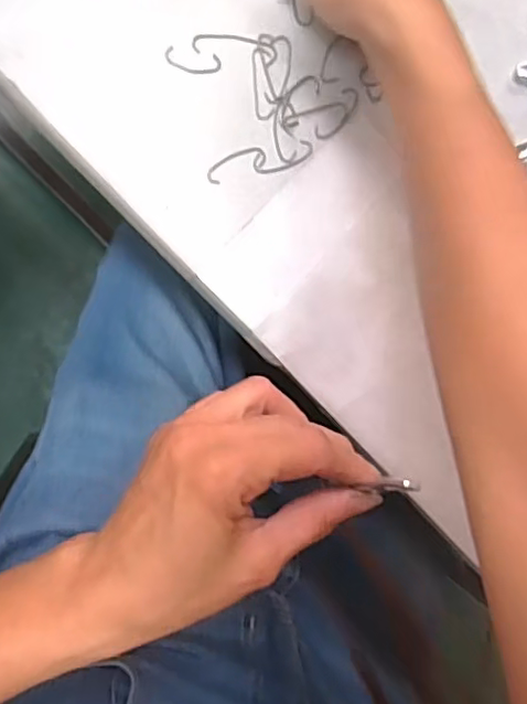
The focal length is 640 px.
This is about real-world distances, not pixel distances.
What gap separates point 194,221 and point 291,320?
0.266 ft

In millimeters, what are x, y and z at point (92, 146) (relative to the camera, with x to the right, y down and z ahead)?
(-98, -117, 355)

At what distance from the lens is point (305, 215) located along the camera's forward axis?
379 mm

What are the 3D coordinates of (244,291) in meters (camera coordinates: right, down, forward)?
(-0.012, -0.036, 0.376)

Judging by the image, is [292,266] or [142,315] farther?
[142,315]

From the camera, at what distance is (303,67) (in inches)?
14.71

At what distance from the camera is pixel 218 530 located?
24.3cm

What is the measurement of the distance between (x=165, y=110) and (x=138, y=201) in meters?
0.055

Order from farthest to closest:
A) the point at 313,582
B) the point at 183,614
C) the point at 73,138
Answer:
the point at 313,582, the point at 73,138, the point at 183,614

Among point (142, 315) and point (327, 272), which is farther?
point (142, 315)

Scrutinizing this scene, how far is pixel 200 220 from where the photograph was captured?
1.210ft

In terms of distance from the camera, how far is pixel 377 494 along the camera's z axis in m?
0.278

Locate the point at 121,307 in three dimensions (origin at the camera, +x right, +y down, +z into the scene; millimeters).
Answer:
(-110, -35, 495)

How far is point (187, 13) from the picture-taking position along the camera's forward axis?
360mm

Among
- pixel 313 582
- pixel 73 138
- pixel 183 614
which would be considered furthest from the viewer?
pixel 313 582

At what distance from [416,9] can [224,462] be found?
206 millimetres

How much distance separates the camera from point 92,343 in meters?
0.484

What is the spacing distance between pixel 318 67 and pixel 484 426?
0.234 m

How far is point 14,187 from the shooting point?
1.091 m

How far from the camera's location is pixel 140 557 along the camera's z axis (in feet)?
0.802

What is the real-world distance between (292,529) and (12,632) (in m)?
0.114

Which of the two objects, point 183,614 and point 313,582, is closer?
point 183,614

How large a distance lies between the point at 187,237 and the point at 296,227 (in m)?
0.064
